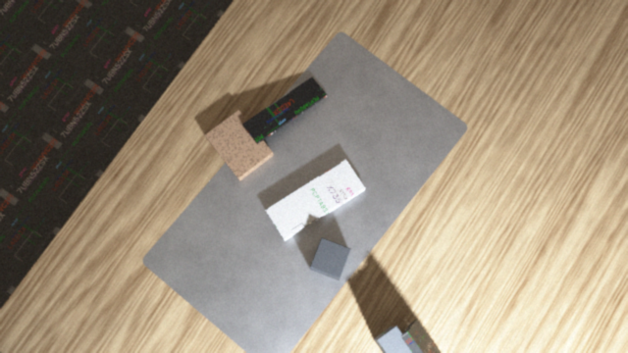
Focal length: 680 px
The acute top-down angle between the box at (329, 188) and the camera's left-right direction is 33 degrees.
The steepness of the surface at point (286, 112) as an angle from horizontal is 9 degrees.
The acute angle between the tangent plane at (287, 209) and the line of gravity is 90 degrees.
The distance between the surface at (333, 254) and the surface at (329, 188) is 5 in.
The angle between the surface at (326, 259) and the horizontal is 0 degrees.
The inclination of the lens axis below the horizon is 77 degrees.
